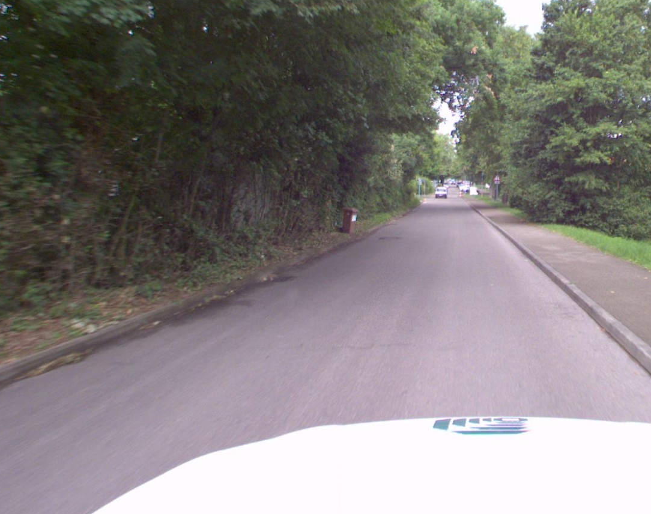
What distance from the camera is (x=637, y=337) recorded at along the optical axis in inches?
210

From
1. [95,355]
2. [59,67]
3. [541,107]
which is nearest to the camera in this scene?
[95,355]

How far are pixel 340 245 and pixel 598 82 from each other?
14089mm

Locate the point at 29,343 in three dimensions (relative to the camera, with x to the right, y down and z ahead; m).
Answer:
(-2.72, 0.78, 6.70)

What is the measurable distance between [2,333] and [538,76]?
24117 millimetres

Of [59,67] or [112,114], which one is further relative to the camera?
[112,114]

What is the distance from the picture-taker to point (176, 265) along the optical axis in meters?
10.5

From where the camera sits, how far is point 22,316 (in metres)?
7.30

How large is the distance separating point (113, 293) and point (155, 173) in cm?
164

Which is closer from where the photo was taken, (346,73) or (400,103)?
(346,73)

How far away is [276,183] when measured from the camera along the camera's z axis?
13.9 metres

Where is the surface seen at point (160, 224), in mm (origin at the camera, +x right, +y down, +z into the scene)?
(-2480, -558, 10378)

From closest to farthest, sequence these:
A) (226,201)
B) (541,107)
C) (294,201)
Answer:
(226,201) < (294,201) < (541,107)

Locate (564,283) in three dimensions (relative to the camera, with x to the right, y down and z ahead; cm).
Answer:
(396, 46, 910)

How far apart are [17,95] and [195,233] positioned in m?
4.02

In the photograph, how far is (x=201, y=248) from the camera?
38.8 ft

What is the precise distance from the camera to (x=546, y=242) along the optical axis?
16977 mm

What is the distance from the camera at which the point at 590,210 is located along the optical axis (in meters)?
25.5

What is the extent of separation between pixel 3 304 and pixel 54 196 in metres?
1.20

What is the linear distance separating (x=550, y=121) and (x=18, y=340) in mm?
24428

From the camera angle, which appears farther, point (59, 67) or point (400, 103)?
point (400, 103)

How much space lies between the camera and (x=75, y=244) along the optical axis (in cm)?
803

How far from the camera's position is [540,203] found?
26279 millimetres
